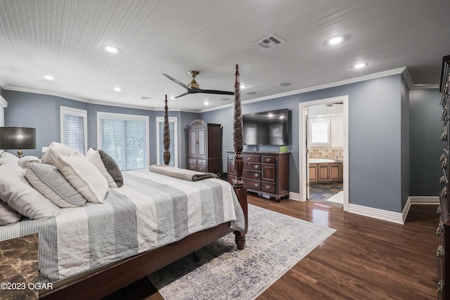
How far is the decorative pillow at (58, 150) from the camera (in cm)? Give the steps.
Edges: (44, 153), (80, 153)
Physical span ~ 28.4 cm
Apparent span = 80 - 44 = 36 px
Focal length ~ 190 px
Distance from the camera = focal length * physical span / apparent span = 190 * 28.4 / 36 = 149.9 cm
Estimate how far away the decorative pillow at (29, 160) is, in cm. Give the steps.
Edges: (19, 165), (40, 158)
Physical span ~ 21.0 cm
Apparent span = sqrt((40 - 19)**2 + (165 - 158)**2) = 22 px
Distance from the camera = focal length * physical span / apparent span = 190 * 21.0 / 22 = 181.4 cm
